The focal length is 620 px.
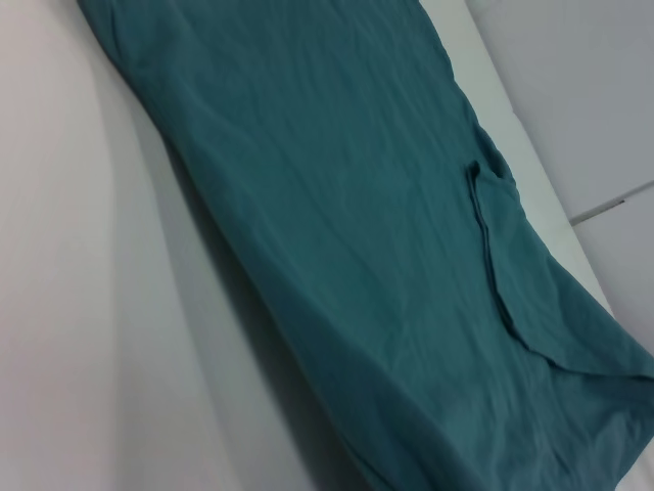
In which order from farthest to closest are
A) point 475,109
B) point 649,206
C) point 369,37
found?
point 649,206, point 475,109, point 369,37

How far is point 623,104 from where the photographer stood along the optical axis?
35.11 inches

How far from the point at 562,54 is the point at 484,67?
12.9 cm

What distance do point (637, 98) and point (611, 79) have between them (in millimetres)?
47

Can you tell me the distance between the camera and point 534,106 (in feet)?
3.151

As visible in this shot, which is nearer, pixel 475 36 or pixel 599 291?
pixel 599 291

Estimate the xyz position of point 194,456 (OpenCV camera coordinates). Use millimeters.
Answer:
(-49, 82, 247)

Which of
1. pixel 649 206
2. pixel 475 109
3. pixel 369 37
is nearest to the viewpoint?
pixel 369 37

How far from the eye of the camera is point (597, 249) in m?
0.894

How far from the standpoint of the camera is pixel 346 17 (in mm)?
490

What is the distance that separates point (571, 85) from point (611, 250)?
0.829 ft

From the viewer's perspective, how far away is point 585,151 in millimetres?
916

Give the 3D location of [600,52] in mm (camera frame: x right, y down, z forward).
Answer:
(408, -287, 916)

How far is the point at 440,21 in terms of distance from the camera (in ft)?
2.625

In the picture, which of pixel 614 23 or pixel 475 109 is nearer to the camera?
pixel 475 109

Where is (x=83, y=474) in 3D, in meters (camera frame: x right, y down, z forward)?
(-0.079, 0.075, 0.210)

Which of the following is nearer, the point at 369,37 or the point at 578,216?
the point at 369,37

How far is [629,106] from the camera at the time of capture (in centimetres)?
88.7

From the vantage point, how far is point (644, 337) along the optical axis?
0.851m

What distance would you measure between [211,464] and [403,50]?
0.440 metres

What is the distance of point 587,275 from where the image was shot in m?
0.828

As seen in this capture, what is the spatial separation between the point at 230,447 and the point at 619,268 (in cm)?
76.6

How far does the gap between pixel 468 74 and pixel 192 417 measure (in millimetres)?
663
